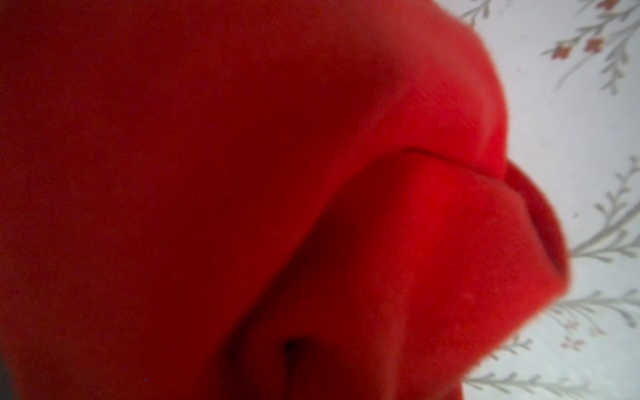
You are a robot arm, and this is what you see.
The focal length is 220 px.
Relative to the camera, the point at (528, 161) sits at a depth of 72 mm.
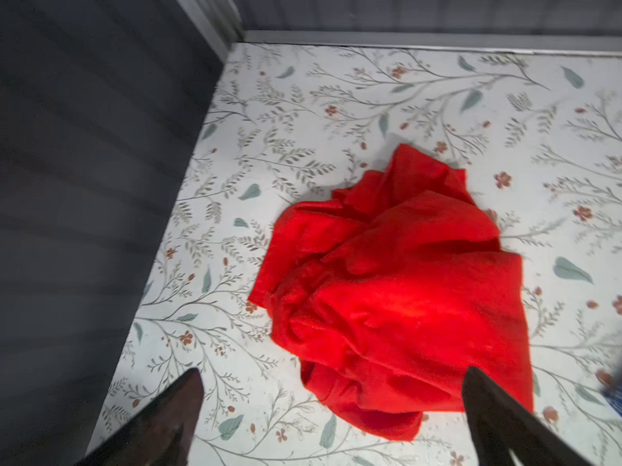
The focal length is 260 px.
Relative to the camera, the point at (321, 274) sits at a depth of 231 mm.
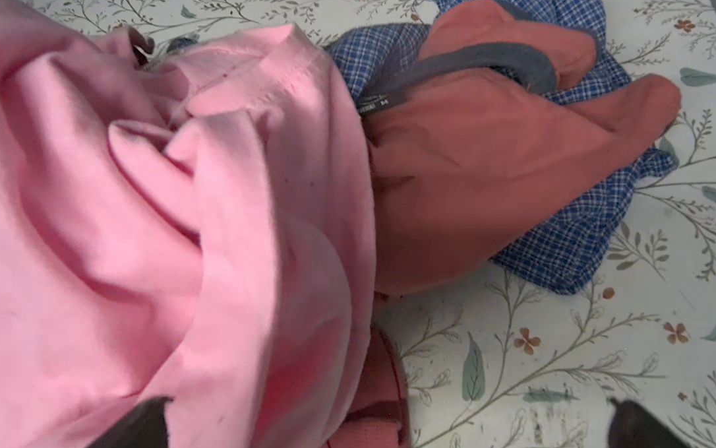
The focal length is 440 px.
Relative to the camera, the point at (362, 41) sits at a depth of 245 mm.
